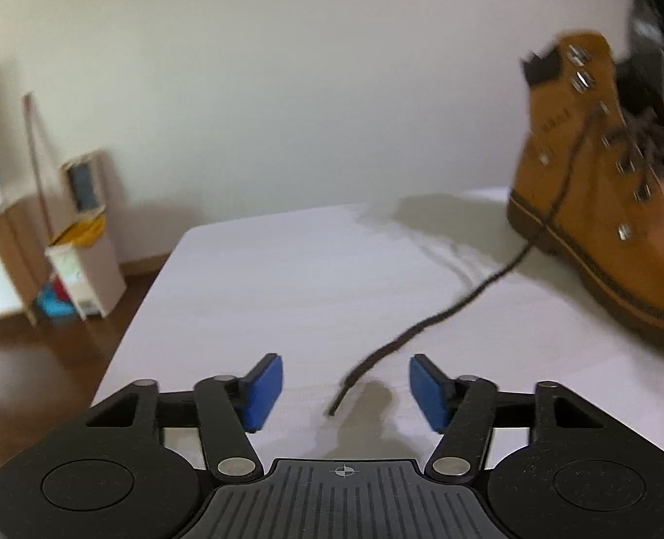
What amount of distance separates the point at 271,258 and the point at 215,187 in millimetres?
1333

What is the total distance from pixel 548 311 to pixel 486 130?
1579 millimetres

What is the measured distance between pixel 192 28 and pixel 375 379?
1518 millimetres

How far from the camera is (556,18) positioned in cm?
122.1

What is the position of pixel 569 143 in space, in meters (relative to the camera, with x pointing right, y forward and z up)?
(0.170, 0.212, 0.092)

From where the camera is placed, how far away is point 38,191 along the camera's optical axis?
4.448 feet

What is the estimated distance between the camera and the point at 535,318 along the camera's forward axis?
0.219 m

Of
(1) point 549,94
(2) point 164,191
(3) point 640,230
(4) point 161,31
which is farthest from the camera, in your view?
(2) point 164,191

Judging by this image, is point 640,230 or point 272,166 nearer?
point 640,230

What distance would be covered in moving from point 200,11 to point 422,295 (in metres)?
1.477

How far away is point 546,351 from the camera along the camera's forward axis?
194mm

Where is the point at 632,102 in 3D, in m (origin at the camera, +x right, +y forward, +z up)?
(0.248, 0.202, 0.140)

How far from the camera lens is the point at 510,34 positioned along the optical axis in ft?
4.184

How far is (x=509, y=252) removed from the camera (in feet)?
0.943

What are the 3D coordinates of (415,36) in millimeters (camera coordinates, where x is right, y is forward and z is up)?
(341, 1277, 972)

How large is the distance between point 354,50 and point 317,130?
380 millimetres

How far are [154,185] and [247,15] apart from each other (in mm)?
837

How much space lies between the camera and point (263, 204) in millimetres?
1609

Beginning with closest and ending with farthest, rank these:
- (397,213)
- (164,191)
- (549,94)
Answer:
(549,94)
(397,213)
(164,191)

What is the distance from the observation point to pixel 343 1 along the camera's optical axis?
46.26 inches

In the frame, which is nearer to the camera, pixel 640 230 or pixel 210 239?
pixel 640 230

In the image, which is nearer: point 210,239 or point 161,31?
point 210,239

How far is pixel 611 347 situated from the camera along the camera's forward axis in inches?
7.07
